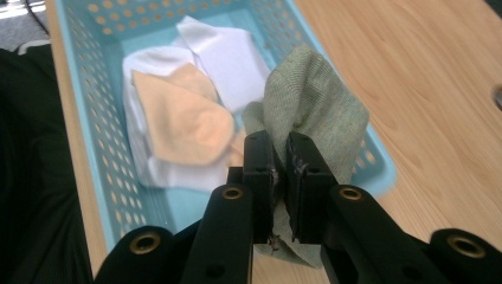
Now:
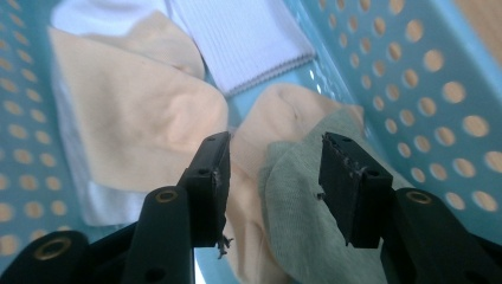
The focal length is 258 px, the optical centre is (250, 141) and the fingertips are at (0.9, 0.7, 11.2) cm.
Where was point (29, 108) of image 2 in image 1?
[114, 115]
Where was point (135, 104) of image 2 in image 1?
[179, 116]
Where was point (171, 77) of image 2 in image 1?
[201, 101]
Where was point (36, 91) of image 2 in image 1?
[114, 106]
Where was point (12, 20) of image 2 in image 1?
[100, 63]
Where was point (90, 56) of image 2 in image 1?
[155, 86]
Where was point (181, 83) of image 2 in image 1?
[206, 105]
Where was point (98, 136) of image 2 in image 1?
[159, 132]
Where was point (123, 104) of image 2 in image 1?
[172, 115]
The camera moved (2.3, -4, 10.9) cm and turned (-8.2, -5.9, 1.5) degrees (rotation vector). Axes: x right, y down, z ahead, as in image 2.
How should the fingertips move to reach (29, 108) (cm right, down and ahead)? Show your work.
Match in image 1: (114, 115)
Lens distortion: small
Corrected for the turn = (114, 115) rotated by (8.2, 5.9, -1.5) degrees = (143, 82)
Parallax in x = 143 − 29 = 114 px
Pixels from centre = 143 − 250 = -107 px
Depth = (focal length × move right − pixels from centre × move ahead) / parallax = (258 × 2.3 − (-107) × 10.9) / 114 = (593.4 − (-1166.3)) / 114 = 1759.7 / 114 = 15.4 cm
Right of the camera ≈ -13.4 cm
Down from the camera ≈ -2.0 cm
From the fingertips = (right, down, depth) − fingertips = (-13.4, -2.0, 15.4) − (0.9, 0.7, 11.2) = (-14.3, -2.7, 4.2) cm
Is that point where the fingertips would close? no
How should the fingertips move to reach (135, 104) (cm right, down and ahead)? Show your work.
Match in image 1: (179, 116)
Lens distortion: small
Corrected for the turn = (179, 116) rotated by (8.2, 5.9, -1.5) degrees = (204, 80)
Parallax in x = 204 − 135 = 69 px
Pixels from centre = 204 − 250 = -46 px
Depth = (focal length × move right − pixels from centre × move ahead) / parallax = (258 × 2.3 − (-46) × 10.9) / 69 = (593.4 − (-501.4)) / 69 = 1094.8 / 69 = 15.9 cm
Right of the camera = (x − centre x) × depth / focal length = (135 − 250) × 15.9 / 258 = -7.1 cm
Down from the camera = (y − centre y) × depth / focal length = (104 − 141) × 15.9 / 258 = -2.3 cm
From the fingertips = (right, down, depth) − fingertips = (-7.1, -2.3, 15.9) − (0.9, 0.7, 11.2) = (-8.0, -3.0, 4.7) cm
Is that point where the fingertips would close? no
